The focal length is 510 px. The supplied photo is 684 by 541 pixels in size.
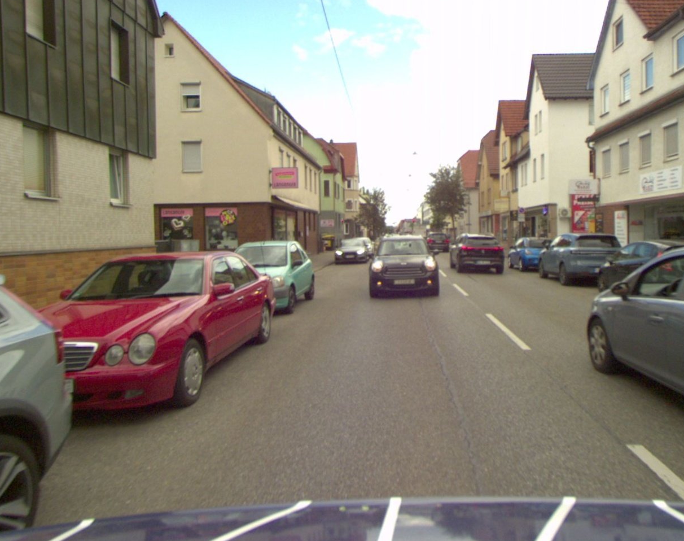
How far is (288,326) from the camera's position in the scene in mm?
9968

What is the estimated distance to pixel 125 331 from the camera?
4978 mm

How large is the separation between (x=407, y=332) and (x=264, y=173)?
18005mm

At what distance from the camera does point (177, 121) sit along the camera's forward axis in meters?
25.3

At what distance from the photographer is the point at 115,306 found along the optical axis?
637cm

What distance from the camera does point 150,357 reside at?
178 inches

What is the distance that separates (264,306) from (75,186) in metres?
5.47

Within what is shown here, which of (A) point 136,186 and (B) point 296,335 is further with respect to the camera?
(A) point 136,186

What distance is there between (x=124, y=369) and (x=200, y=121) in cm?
2273

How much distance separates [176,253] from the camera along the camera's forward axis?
618 inches

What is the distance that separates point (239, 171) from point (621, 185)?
17.4 m

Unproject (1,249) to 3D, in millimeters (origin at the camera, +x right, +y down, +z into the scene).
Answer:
(-5370, -365, 8896)

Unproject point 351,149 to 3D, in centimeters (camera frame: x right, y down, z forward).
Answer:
(187, -1790, 7538)

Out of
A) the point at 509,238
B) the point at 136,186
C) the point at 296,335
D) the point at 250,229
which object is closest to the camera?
the point at 296,335

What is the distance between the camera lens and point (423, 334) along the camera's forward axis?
27.7 feet

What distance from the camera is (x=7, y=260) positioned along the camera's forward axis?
9.01 m

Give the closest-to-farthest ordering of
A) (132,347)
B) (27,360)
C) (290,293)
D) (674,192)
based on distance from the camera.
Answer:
(27,360)
(132,347)
(290,293)
(674,192)

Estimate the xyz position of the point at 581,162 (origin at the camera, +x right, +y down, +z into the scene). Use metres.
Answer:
(14.84, -6.63, 29.82)

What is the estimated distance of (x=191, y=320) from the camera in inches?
207

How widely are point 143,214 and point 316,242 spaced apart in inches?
1010

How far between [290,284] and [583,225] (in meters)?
25.3

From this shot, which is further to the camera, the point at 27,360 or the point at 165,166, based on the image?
the point at 165,166

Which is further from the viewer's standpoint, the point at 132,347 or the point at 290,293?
the point at 290,293
